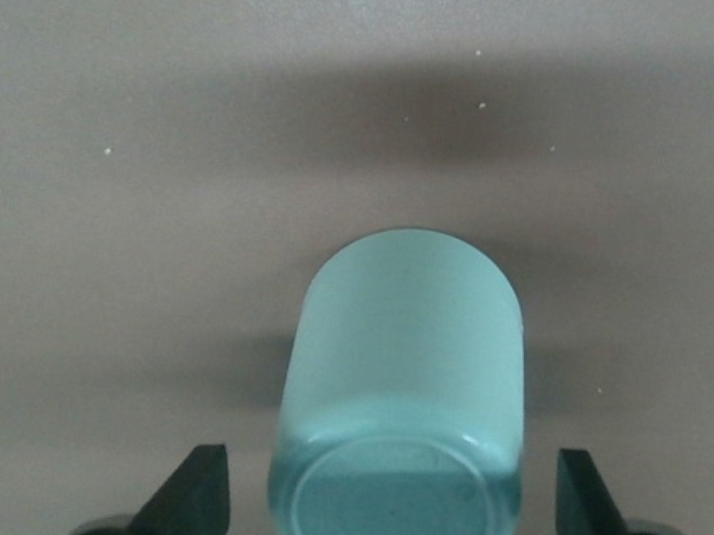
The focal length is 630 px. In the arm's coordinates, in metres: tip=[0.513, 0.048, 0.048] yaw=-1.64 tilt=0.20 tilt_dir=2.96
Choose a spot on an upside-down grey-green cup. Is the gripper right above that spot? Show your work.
Upside-down grey-green cup: pixel (398, 418)
Spot straight below the gripper: (397, 469)
Error right in the picture ≈ 0.003 m
Error up in the picture ≈ 0.036 m
Picture right, in the arm's axes = (cos(yaw), sin(yaw)) = (cos(-1.64), sin(-1.64)) = (-0.069, -0.998)
Picture up, in the arm's axes = (-sin(yaw), cos(yaw)) = (0.998, -0.069)
Move = error right · picture right + error up · picture up = 0.003 · (-0.069, -0.998) + 0.036 · (0.998, -0.069) = (0.036, -0.005) m
Goal = tip + move = (0.513, 0.048) + (0.036, -0.005) = (0.549, 0.043) m
Length of the move = √(0.036² + (-0.005)²) = 0.036 m
Lined up (within 0.02 m)? 0.036 ≥ 0.02, so no
